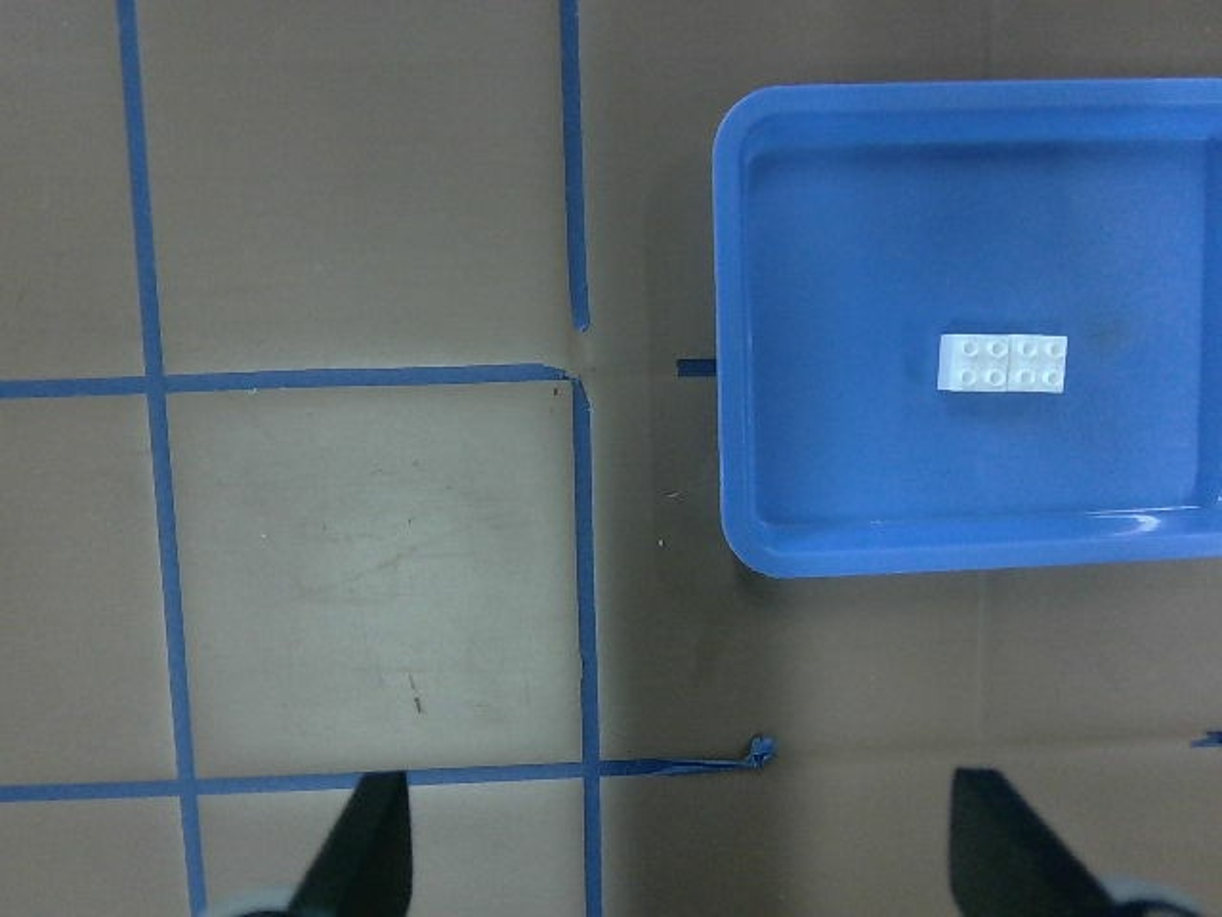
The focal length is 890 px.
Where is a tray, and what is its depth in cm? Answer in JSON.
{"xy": [892, 218], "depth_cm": 50.6}
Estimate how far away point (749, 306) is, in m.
0.508
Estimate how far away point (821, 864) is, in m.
0.547
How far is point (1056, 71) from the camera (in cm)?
50.2
